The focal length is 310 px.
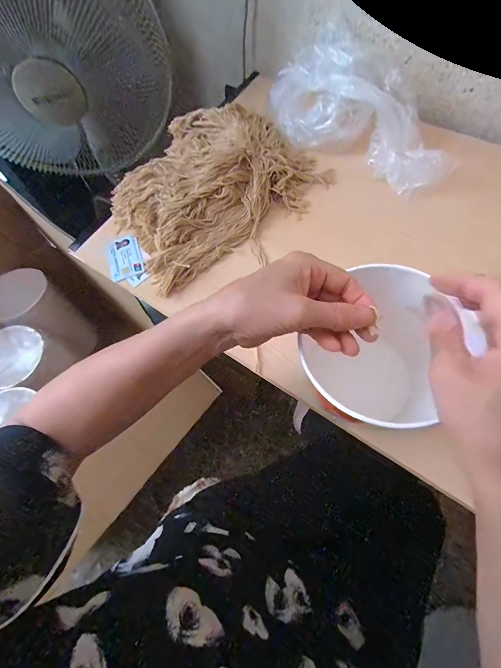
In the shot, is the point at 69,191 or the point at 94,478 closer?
the point at 94,478

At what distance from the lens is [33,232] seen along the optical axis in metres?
0.875

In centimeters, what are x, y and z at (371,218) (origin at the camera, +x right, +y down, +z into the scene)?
(20.5, -19.6, 52.6)

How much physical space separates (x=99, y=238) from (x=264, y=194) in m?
0.301

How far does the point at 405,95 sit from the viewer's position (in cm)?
52.7

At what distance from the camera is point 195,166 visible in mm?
516

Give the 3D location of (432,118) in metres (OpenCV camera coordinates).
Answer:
(0.354, -0.418, 0.601)

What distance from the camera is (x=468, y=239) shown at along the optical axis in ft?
1.648

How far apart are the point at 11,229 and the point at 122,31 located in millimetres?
541

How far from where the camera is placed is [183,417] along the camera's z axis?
2.353 feet

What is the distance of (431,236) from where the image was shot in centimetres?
51.5

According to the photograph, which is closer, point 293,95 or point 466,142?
point 466,142

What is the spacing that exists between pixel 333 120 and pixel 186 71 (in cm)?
48.0

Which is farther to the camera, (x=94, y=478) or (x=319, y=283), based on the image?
(x=94, y=478)

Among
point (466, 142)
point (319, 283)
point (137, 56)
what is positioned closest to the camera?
point (319, 283)

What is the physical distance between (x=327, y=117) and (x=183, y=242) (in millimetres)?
333

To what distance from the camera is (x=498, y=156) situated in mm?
482

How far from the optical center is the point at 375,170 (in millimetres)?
534

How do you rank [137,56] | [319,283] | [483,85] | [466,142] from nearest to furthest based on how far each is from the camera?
[319,283] → [466,142] → [483,85] → [137,56]

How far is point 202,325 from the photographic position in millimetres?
242

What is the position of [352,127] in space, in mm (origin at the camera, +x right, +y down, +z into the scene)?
(176, -358, 537)

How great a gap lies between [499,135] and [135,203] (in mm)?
674

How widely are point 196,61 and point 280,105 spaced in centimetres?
37.0
